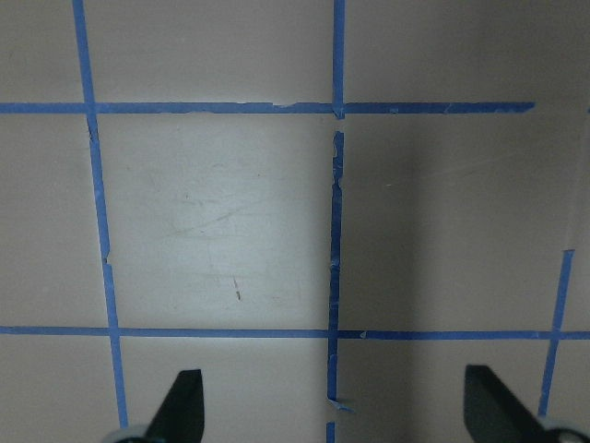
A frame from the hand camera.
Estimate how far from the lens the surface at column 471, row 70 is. 39.6 cm
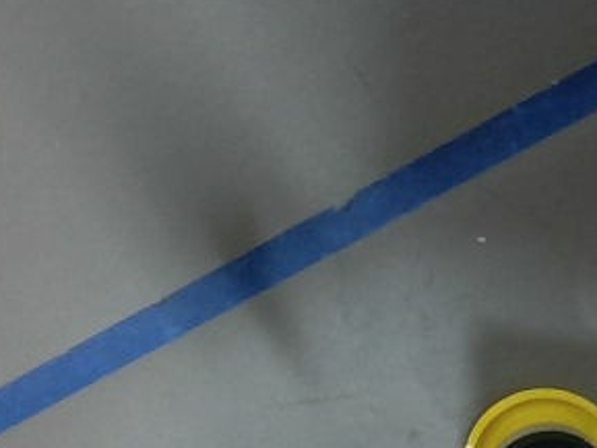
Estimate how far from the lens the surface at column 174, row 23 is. 21.6 cm
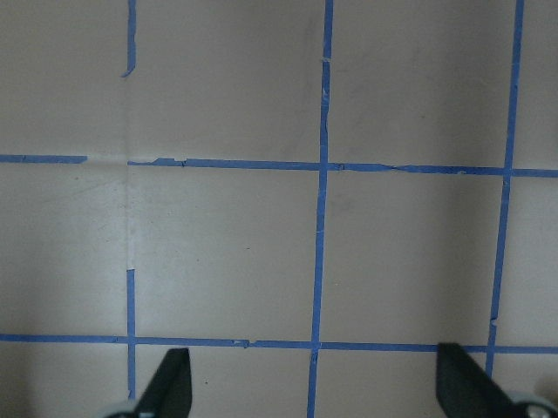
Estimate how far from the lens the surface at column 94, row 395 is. 54.8 cm
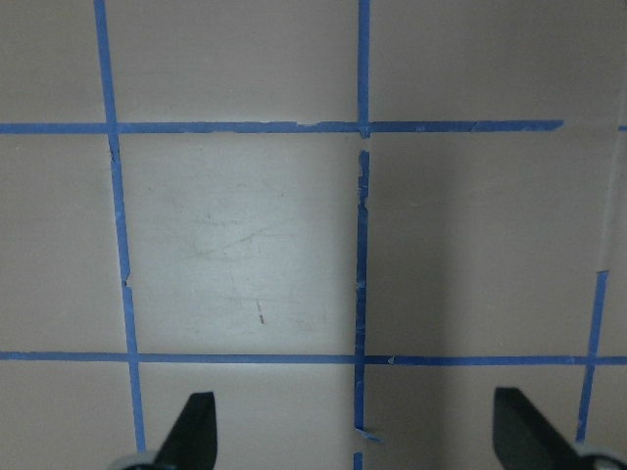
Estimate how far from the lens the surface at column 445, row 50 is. 40.8 cm
